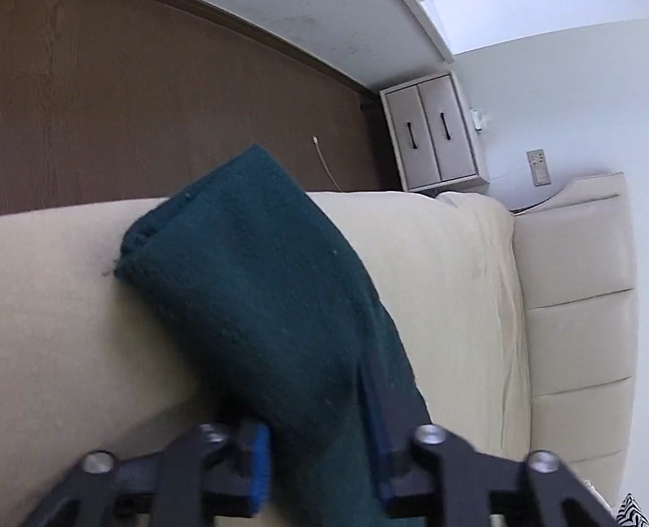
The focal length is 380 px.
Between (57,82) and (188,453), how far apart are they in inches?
29.70

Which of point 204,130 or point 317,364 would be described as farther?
point 204,130

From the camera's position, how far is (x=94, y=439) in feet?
0.234

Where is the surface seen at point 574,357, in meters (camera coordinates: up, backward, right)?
(-0.425, -1.424, 1.133)

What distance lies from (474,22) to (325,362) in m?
1.712

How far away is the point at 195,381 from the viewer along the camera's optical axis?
0.101m

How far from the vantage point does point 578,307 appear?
55.79 inches

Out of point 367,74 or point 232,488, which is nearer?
point 232,488

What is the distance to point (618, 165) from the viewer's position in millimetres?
1369

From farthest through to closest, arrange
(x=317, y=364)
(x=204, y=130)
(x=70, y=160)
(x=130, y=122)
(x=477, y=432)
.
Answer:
(x=204, y=130) → (x=130, y=122) → (x=70, y=160) → (x=477, y=432) → (x=317, y=364)

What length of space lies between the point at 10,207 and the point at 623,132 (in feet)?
7.140

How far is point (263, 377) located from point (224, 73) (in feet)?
3.374

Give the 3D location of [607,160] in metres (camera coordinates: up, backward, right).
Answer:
(0.487, -1.396, 1.348)

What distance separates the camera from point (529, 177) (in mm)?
1628

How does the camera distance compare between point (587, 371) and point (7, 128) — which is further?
point (587, 371)

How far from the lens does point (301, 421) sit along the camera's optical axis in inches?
4.03

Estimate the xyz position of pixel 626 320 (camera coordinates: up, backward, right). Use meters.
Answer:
(-0.259, -1.303, 1.362)

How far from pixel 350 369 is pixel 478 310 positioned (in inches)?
14.84

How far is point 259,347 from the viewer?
0.335 ft

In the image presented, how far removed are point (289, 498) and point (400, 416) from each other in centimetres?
5.5

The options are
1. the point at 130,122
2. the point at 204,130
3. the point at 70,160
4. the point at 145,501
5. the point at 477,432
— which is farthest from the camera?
the point at 204,130

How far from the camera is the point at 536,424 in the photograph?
4.996 ft

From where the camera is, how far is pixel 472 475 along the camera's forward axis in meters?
0.064
